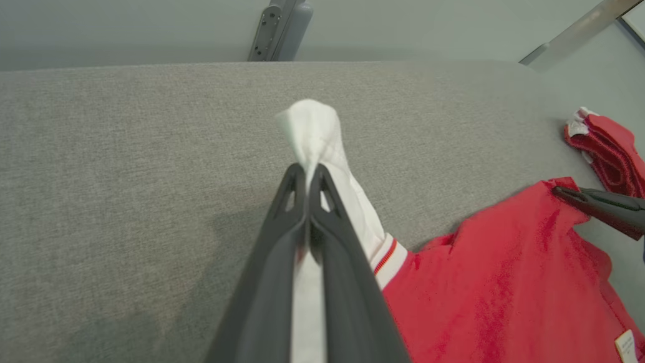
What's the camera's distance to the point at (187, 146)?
about 19.6 cm
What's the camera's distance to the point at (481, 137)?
about 34.8 cm
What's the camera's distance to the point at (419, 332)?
about 20.4 cm
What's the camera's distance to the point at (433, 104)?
about 34.7 cm
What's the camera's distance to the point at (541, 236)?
about 29.7 cm
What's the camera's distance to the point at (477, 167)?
about 31.7 cm
